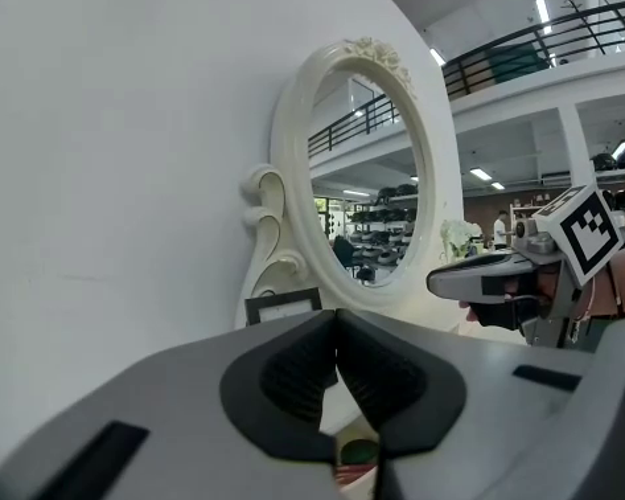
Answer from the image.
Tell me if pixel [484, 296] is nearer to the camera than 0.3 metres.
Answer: yes
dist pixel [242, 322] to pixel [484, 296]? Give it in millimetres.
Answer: ~308 millimetres
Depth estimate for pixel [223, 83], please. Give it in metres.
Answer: ~0.258 metres
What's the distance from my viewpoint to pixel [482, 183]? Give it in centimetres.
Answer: ~359.2 centimetres
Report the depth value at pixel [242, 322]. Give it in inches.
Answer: ~11.9 inches
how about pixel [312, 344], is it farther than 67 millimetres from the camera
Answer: yes
